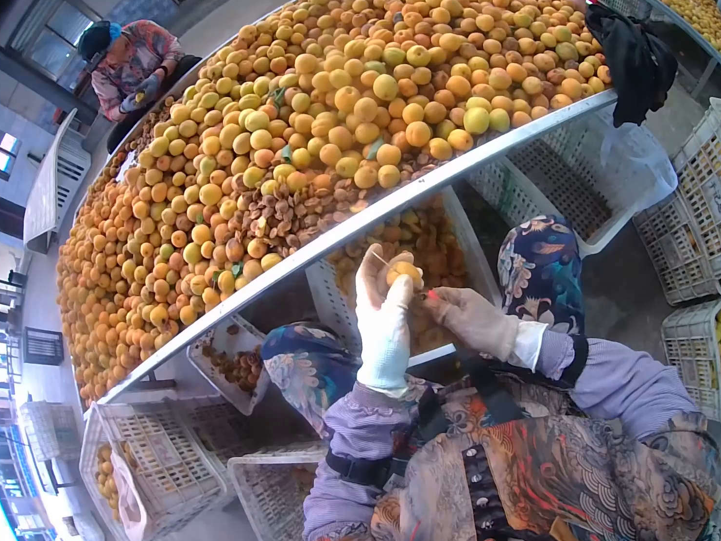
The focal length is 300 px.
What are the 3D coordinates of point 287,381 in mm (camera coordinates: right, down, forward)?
(-110, 163, 413)

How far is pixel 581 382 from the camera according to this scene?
0.251m

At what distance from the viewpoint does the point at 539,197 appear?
0.557 m

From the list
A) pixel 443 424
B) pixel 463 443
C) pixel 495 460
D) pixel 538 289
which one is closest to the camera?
pixel 495 460

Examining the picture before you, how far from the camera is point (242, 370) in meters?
0.912

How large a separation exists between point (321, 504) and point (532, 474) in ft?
0.756

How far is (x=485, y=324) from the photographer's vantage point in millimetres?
296

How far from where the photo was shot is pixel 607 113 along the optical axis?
0.491 meters

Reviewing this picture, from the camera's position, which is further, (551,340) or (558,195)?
(558,195)

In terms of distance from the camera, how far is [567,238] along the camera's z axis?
13.13 inches

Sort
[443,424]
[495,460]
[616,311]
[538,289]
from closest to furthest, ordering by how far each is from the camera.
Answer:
[495,460] < [443,424] < [538,289] < [616,311]

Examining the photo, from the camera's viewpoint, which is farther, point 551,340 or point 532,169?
point 532,169

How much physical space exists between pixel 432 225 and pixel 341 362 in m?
0.426

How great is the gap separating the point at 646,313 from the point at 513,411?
2.688 ft

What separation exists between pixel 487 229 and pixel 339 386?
2.180ft

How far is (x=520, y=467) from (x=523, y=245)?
285mm

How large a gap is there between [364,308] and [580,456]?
0.926 feet

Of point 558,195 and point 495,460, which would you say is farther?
point 558,195

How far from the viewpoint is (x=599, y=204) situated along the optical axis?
2.399ft

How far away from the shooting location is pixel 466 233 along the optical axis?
22.82 inches

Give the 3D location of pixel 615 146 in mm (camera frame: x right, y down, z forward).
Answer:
(663, -338, 514)

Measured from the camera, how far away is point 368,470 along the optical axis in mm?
292

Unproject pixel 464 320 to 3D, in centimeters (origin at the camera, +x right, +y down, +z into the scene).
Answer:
(11.3, 5.4, 30.7)
